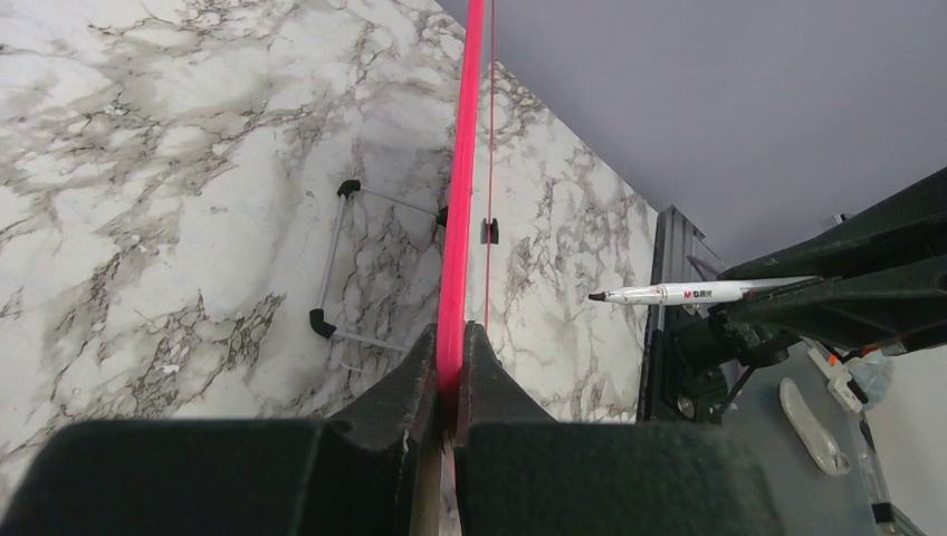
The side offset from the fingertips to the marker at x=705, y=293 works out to 11.0 cm right.
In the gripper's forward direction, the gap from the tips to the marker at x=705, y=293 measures 5.1 cm.
